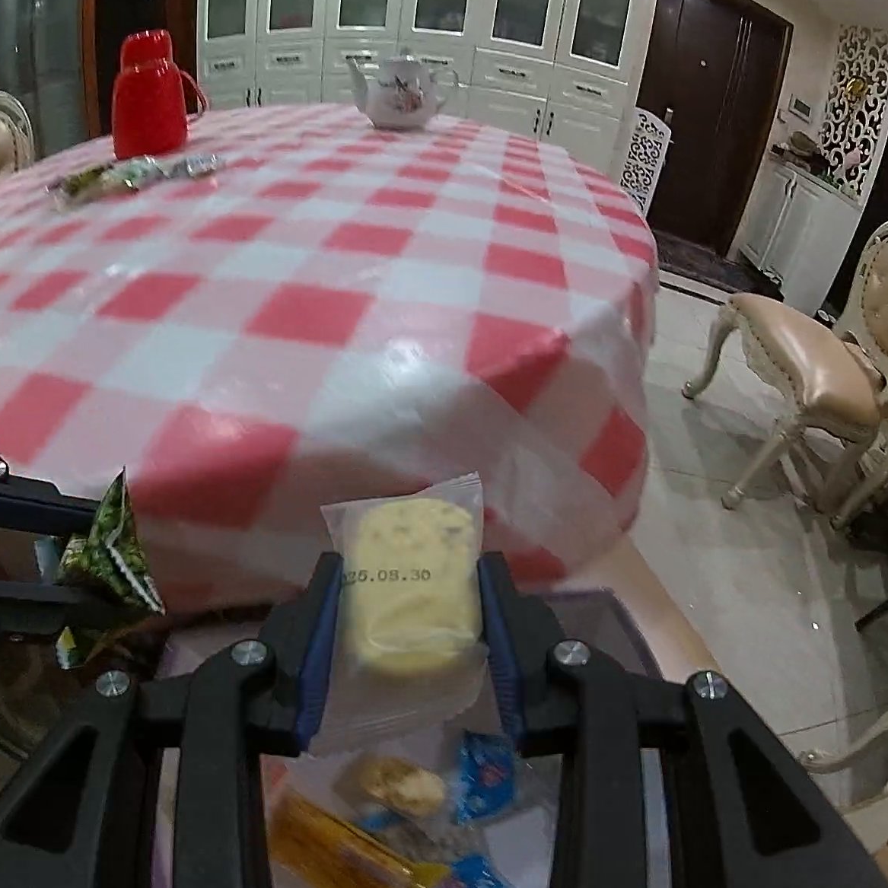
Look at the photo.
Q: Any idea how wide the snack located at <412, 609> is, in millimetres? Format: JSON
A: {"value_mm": 30}
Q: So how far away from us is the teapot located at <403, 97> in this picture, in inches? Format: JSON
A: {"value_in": 24.5}
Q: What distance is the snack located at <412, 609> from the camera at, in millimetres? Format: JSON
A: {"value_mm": 95}
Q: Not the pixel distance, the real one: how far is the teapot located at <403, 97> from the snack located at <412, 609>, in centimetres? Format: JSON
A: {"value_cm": 81.1}
